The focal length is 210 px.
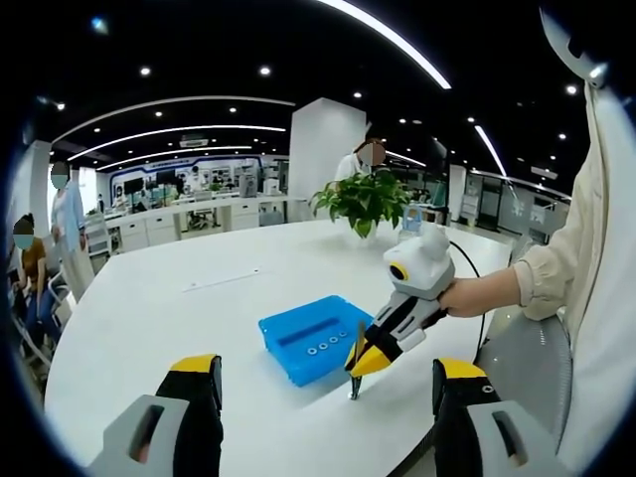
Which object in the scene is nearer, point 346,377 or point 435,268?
point 435,268

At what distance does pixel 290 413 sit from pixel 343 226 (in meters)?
1.121

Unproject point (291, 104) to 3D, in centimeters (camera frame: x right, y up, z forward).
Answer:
(-72.5, 288.7, 315.0)

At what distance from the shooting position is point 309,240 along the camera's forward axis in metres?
0.933

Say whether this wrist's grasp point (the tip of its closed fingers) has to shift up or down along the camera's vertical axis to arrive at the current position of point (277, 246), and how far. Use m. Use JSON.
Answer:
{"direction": "up", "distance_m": 0.101}

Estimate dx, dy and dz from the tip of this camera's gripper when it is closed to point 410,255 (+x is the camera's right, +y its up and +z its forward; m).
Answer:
(0.087, 0.060, 0.106)

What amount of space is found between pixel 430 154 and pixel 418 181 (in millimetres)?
3528

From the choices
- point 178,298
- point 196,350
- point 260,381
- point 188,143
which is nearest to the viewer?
point 260,381

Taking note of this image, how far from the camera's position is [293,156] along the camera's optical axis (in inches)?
137.75

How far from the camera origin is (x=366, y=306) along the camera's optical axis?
46.6 cm

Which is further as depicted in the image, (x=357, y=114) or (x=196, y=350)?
(x=357, y=114)

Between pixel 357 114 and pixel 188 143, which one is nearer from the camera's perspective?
pixel 357 114

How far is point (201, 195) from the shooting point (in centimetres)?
380.5

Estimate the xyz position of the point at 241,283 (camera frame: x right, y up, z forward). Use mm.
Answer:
(-239, -72, 532)

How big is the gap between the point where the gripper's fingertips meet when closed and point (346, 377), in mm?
204

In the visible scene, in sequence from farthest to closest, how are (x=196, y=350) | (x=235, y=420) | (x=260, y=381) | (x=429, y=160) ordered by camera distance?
1. (x=429, y=160)
2. (x=196, y=350)
3. (x=260, y=381)
4. (x=235, y=420)

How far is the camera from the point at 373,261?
726 mm

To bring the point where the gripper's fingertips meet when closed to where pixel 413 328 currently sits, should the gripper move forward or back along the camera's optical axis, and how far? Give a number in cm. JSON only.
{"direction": "forward", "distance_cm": 9.5}

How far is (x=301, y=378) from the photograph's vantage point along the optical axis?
0.245 metres

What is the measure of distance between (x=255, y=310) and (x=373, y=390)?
0.292 m

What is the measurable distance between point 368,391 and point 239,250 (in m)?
0.693

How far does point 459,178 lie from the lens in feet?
15.862

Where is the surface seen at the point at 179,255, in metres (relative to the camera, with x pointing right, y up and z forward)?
(-0.609, 0.006, 0.689)

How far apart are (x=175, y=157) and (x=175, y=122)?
1.892m

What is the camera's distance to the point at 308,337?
1.167 feet

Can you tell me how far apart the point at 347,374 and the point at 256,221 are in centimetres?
275.9

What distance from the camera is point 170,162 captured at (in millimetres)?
4340
